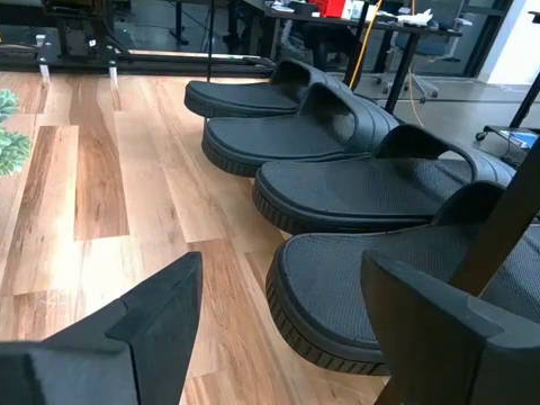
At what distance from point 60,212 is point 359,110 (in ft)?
0.970

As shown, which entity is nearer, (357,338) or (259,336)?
(357,338)

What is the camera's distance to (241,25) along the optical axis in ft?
11.009

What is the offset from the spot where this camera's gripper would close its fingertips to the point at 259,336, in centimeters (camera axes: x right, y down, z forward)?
(-1.3, 7.2, 13.7)

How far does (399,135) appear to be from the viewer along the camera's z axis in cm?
33.5

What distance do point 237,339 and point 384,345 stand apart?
16.7 centimetres

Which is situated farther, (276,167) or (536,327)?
(276,167)

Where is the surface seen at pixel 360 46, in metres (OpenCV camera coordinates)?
(0.691, -1.196, 2.825)

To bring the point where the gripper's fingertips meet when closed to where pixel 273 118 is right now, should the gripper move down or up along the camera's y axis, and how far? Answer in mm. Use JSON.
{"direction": "up", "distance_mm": 105}

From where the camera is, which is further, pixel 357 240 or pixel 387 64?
pixel 387 64

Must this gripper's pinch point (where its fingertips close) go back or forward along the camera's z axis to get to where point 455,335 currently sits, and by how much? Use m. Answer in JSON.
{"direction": "back", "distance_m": 0.043}

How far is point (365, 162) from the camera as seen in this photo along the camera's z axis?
31.0 centimetres

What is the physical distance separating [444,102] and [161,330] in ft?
15.063

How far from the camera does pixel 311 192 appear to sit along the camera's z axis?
255 millimetres

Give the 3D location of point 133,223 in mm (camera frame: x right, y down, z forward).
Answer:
(-120, 18, 315)

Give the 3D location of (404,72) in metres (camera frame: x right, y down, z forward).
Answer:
(1.187, -1.153, 3.283)

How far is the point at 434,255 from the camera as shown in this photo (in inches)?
8.79

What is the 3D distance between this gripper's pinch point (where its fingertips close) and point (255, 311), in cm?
16.6

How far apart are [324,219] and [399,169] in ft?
0.361

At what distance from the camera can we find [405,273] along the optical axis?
88mm

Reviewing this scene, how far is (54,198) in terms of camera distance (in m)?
0.326

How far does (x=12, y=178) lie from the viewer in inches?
13.31

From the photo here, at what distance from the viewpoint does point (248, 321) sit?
10.04 inches

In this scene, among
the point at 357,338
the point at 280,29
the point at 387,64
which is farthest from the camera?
the point at 387,64

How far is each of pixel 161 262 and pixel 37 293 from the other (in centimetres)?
8.6

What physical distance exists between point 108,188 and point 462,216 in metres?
0.308

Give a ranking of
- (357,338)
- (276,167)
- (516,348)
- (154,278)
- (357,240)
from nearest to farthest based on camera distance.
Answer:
(516,348) → (154,278) → (357,338) → (357,240) → (276,167)
